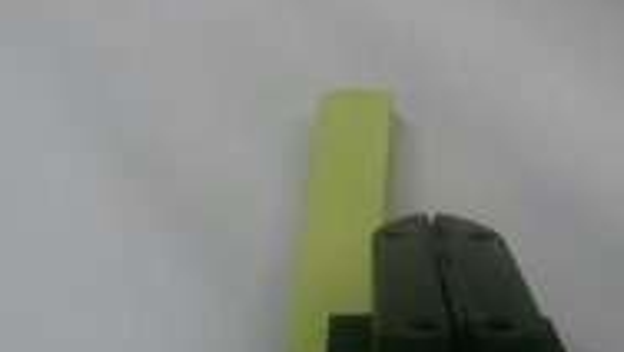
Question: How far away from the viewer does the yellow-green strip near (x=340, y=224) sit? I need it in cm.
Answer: Approximately 11 cm

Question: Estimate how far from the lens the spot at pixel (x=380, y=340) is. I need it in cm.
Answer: Approximately 8 cm

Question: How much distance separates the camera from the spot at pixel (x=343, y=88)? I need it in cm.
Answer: Approximately 15 cm

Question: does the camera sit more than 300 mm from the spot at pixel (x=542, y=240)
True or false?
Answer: False

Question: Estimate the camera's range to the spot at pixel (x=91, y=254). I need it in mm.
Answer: Approximately 130 mm

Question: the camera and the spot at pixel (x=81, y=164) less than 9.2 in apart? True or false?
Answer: True

